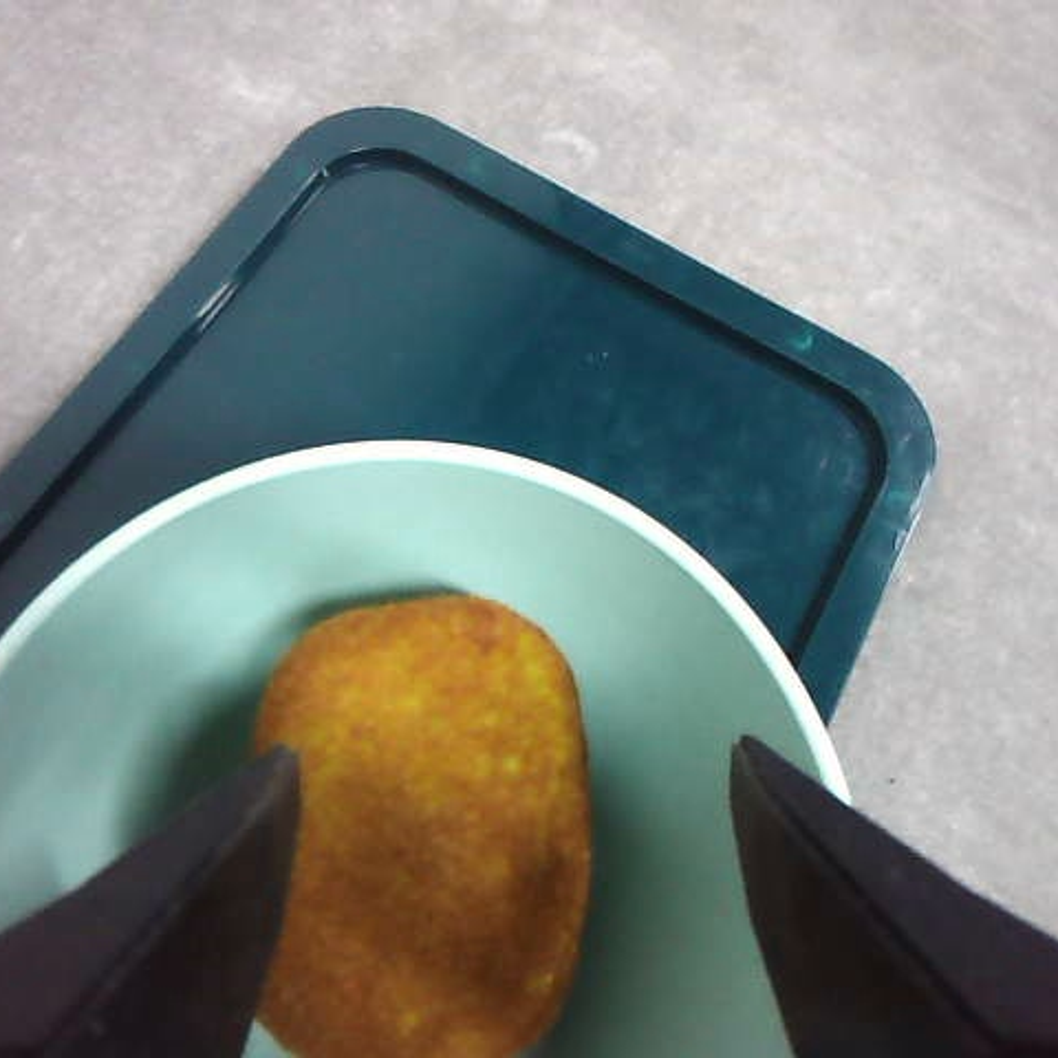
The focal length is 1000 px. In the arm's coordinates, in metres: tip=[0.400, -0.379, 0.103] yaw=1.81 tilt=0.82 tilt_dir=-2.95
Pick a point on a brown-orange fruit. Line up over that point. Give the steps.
Brown-orange fruit: pixel (424, 818)
Spot straight below the gripper: (519, 804)
Offset right in the image ~ -0.014 m
Offset up in the image ~ -0.002 m
Image right, in the arm's axes = (cos(yaw), sin(yaw)) = (cos(1.81), sin(1.81)) = (-0.237, 0.972)
Image up, in the arm's axes = (-sin(yaw), cos(yaw)) = (-0.972, -0.237)
Move = offset right * image right + offset up * image up = -0.014 * (-0.237, 0.972) + (-0.002) * (-0.972, -0.237) = (0.005, -0.013) m
Goal = tip + move = (0.400, -0.379) + (0.005, -0.013) = (0.405, -0.392) m
Length of the move = sqrt(0.005**2 + (-0.013)**2) = 0.014 m
Already lined up (within 0.02 m)? 0.014 < 0.02, so yes
